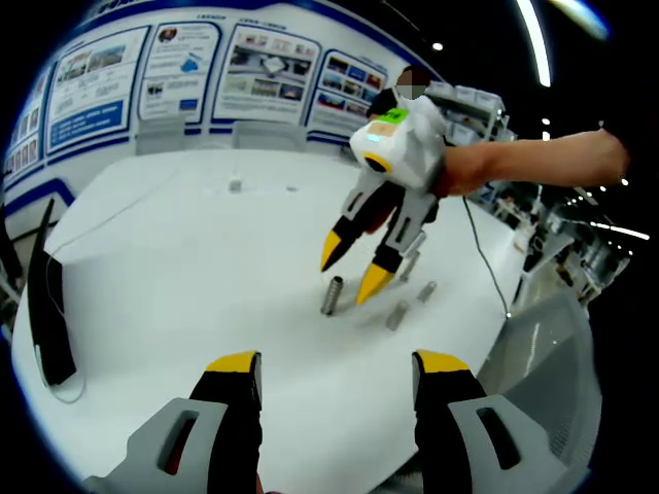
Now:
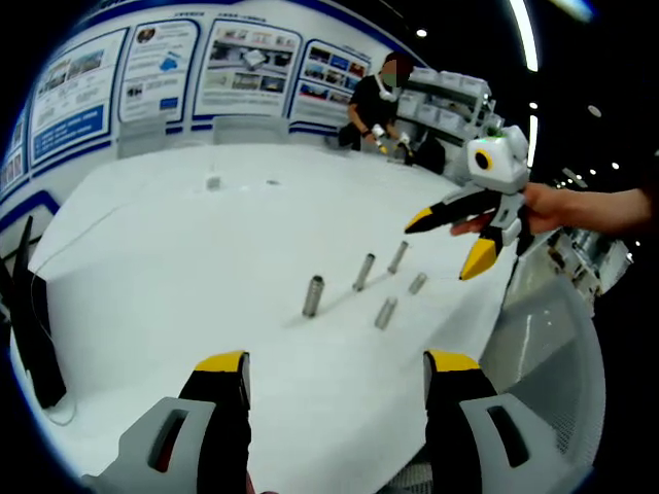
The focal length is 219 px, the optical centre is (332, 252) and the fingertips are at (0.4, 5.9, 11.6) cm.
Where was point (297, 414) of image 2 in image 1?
[308, 407]
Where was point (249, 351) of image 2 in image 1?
[261, 351]
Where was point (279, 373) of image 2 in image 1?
[293, 367]
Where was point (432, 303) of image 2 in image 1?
[442, 309]
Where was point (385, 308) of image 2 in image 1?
[396, 312]
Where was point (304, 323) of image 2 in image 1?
[320, 321]
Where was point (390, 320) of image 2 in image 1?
[401, 323]
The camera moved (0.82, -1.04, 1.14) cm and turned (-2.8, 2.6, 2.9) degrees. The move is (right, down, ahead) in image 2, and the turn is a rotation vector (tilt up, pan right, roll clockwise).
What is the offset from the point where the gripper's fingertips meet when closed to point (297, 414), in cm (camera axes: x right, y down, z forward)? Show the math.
In image 1: (308, 407)
Lens distortion: too large to triangulate
Depth ≈ 15.1 cm
Right of the camera ≈ -3.1 cm
Down from the camera ≈ 14.2 cm
Offset = (right, down, depth) - fingertips = (-3.1, 14.2, 15.1) - (0.4, 5.9, 11.6) = (-3.5, 8.3, 3.5) cm
If I closed now, would that point be between the fingertips? no
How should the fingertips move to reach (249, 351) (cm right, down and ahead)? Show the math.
In image 1: (261, 351)
Lens distortion: too large to triangulate
Depth ≈ 19.1 cm
Right of the camera ≈ -8.3 cm
Down from the camera ≈ 9.9 cm
Offset = (right, down, depth) - fingertips = (-8.3, 9.9, 19.1) - (0.4, 5.9, 11.6) = (-8.7, 4.0, 7.5) cm
If I closed now, would that point be between the fingertips? no
